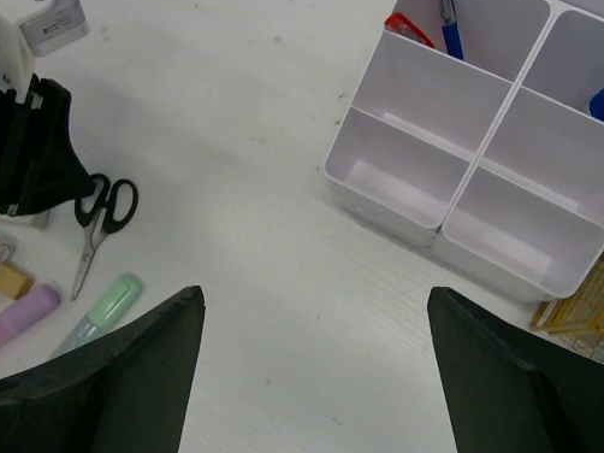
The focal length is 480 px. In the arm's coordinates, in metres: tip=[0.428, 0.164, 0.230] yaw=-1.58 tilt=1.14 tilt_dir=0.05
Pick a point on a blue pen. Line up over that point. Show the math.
Blue pen: pixel (448, 11)
Spot straight below the gripper: (351, 341)
Offset right in the image ≈ 0.076 m
Offset up in the image ≈ 0.211 m
Image right, in the arm's axes = (cos(yaw), sin(yaw)) = (cos(-1.58), sin(-1.58)) = (-0.009, -1.000)
Image up, in the arm's axes = (-sin(yaw), cos(yaw)) = (1.000, -0.009)
Move = offset right × image right + offset up × image up = 0.076 × (-0.009, -1.000) + 0.211 × (1.000, -0.009) = (0.210, -0.078) m
Target = tip + move = (0.428, 0.164) + (0.210, -0.078) = (0.638, 0.086) m
Distance to move = √(0.210² + (-0.078)²) = 0.224 m
Lined up before moving (within 0.02 m)? 0.224 ≥ 0.02, so no
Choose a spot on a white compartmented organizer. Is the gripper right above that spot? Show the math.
White compartmented organizer: pixel (474, 159)
Spot straight below the gripper: (351, 341)
Offset right in the image ≈ 0.088 m
Offset up in the image ≈ 0.110 m
Image right, in the arm's axes = (cos(yaw), sin(yaw)) = (cos(-1.58), sin(-1.58)) = (-0.009, -1.000)
Image up, in the arm's axes = (-sin(yaw), cos(yaw)) = (1.000, -0.009)
Move = offset right × image right + offset up × image up = 0.088 × (-0.009, -1.000) + 0.110 × (1.000, -0.009) = (0.109, -0.089) m
Target = tip + move = (0.428, 0.164) + (0.109, -0.089) = (0.537, 0.075) m
Distance to move = √(0.109² + (-0.089)²) = 0.141 m
Lined up (within 0.02 m)? 0.141 ≥ 0.02, so no
